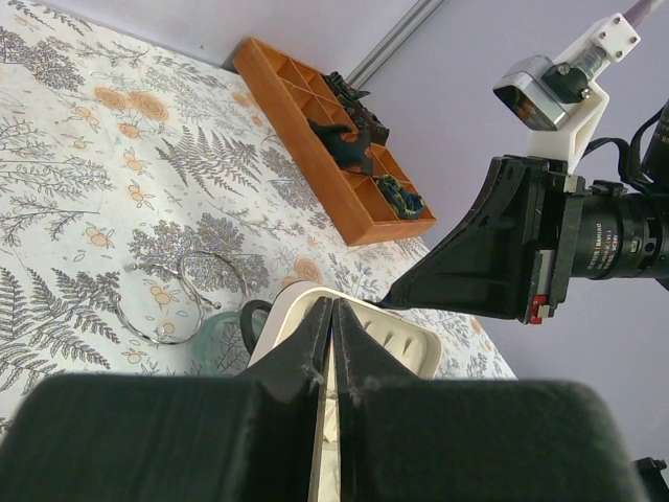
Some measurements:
What is the distance between the camera and the surface at column 150, row 209?
a. 33.5 cm
b. 16.3 cm
Answer: a
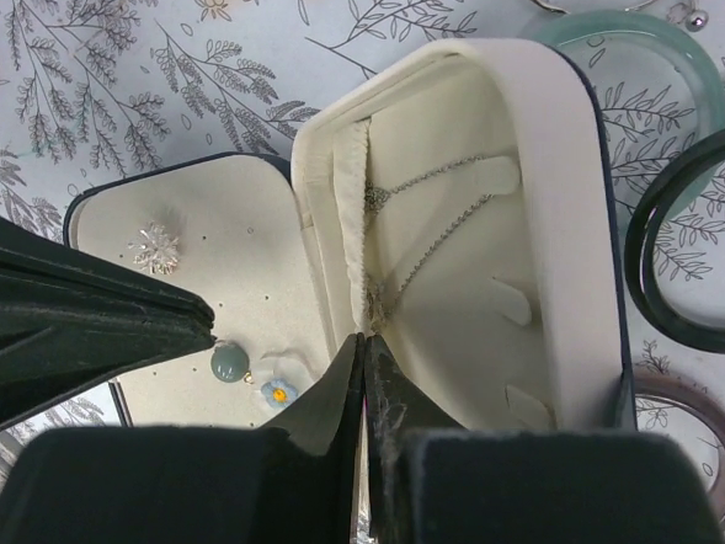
What is the distance between the camera and the surface at column 479, row 46?
a. 8.8 cm
b. 4.1 cm
c. 0.9 cm
d. 1.9 cm
Answer: a
